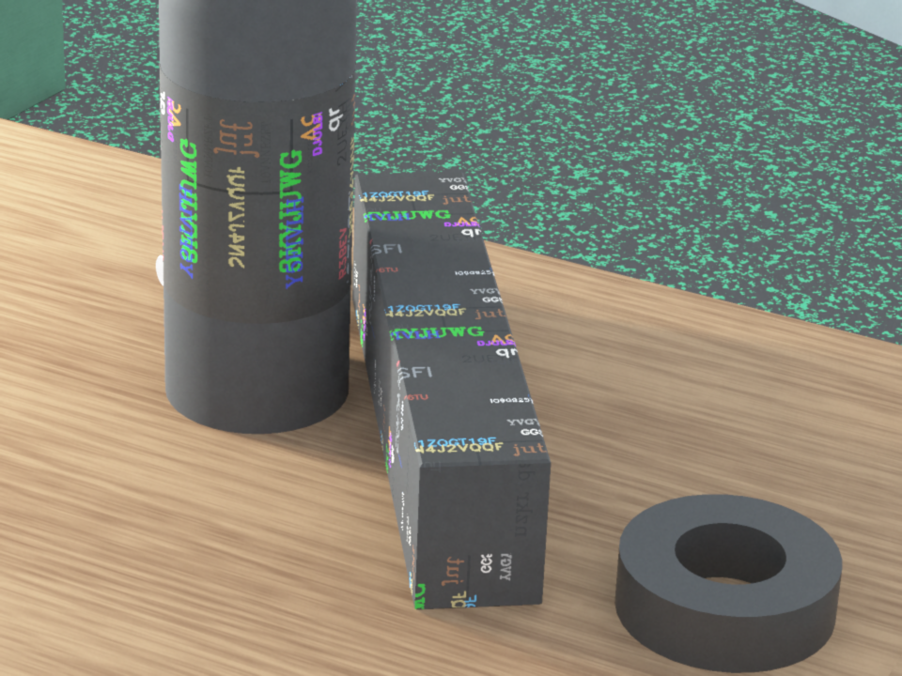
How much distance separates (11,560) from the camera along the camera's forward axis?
79.8cm

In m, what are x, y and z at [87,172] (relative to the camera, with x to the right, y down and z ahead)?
(-0.137, -0.063, 1.031)

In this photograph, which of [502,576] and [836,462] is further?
[836,462]

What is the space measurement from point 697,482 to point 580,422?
1.95 inches

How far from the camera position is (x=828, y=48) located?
4.504 metres

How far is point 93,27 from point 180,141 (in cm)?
370.3

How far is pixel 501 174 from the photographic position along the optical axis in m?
4.032

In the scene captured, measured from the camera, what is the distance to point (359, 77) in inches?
170.42

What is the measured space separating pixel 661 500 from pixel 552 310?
126mm

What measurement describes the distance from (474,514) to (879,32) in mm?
3891

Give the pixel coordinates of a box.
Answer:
[448,395]

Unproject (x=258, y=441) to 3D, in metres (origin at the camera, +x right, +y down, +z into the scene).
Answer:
(-0.061, 0.033, 0.863)

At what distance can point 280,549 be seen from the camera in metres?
0.809

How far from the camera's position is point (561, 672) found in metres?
0.759

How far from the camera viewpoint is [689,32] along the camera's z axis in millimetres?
4543

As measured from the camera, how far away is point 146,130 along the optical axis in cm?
412.1

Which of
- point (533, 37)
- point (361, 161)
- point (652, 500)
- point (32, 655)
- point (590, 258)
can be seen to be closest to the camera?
point (32, 655)

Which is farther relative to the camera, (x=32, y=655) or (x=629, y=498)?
(x=629, y=498)
